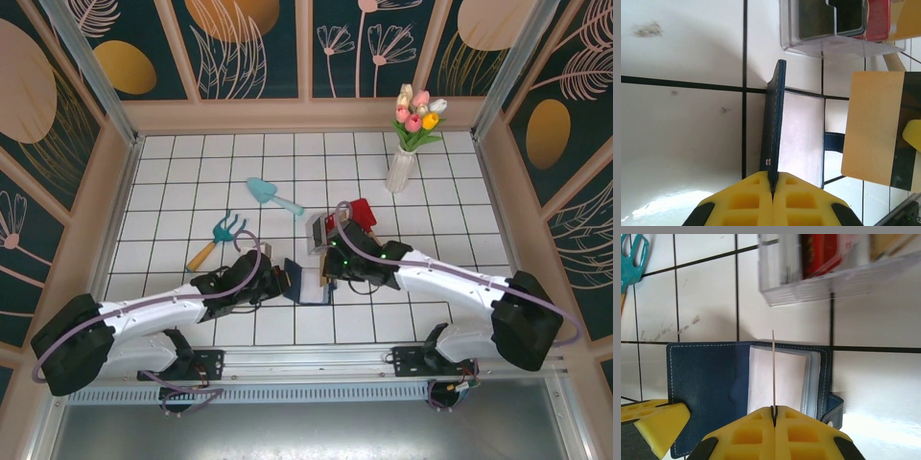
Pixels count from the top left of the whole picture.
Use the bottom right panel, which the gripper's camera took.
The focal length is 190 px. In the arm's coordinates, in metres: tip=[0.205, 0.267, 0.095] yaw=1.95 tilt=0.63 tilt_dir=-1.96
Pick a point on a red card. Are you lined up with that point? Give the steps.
Red card: pixel (820, 253)
Spot straight below the gripper: (815, 384)
Offset right in the picture: about 0.016 m
Offset up in the picture: about 0.091 m
Picture right, in the arm's axes = (cos(yaw), sin(yaw)) = (cos(1.95), sin(1.95)) = (-0.370, 0.929)
Picture up, in the arm's axes = (-sin(yaw), cos(yaw)) = (-0.929, -0.370)
Move = offset right * picture right + offset up * picture up = 0.016 * (-0.370, 0.929) + 0.091 * (-0.929, -0.370) = (-0.090, -0.019) m
Target = tip + move = (0.205, 0.267) + (-0.090, -0.019) = (0.115, 0.248) m
Distance to move = sqrt((-0.090)^2 + (-0.019)^2) = 0.092 m
Lined up (within 0.02 m)? 0.092 >= 0.02, so no
